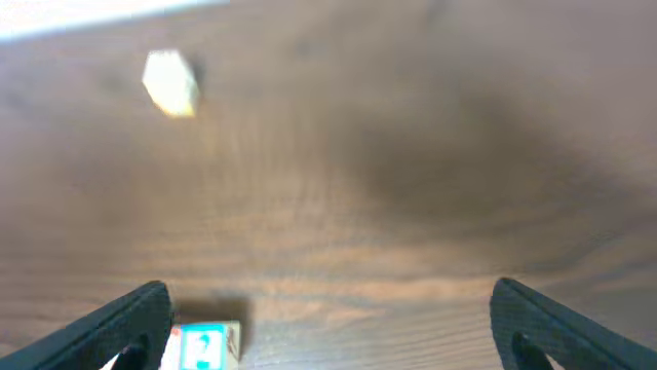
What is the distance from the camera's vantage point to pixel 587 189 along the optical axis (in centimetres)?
25.4

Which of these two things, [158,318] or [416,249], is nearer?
[158,318]

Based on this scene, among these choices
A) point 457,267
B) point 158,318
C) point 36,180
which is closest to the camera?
point 158,318

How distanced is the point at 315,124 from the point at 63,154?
0.826 ft

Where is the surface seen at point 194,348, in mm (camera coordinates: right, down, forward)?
(-87, 110, 220)

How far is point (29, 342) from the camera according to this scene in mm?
265

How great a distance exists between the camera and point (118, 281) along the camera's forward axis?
10.78 inches

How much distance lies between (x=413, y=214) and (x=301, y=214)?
0.090m

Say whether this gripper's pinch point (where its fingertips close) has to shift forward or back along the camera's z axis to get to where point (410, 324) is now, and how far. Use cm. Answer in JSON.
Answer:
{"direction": "forward", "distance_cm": 14.3}

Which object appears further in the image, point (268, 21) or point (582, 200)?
point (268, 21)

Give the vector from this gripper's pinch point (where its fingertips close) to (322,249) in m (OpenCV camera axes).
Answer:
(-0.002, 0.017, 0.168)

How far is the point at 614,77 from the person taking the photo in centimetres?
28.4

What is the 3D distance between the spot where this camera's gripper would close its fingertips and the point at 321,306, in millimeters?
164

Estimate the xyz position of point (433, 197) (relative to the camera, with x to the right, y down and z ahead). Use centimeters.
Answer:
(8.7, 1.1, 26.7)

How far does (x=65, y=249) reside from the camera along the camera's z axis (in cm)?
29.0

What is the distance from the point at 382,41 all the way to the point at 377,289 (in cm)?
23.2

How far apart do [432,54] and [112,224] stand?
33.1cm

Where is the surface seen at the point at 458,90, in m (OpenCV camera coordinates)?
(0.119, -0.083, 0.297)

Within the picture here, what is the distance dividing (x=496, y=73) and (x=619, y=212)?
14.7 cm

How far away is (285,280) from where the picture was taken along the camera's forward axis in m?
0.259

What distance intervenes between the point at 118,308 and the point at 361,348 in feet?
0.644

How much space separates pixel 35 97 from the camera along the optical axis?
0.355 meters

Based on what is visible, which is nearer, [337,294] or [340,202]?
[337,294]

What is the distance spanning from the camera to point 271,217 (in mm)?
277

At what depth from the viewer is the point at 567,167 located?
262 mm

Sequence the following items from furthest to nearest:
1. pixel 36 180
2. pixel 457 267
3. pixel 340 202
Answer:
pixel 36 180
pixel 340 202
pixel 457 267

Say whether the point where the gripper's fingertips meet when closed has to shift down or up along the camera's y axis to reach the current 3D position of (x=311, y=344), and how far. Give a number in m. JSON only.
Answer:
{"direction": "down", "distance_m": 0.082}
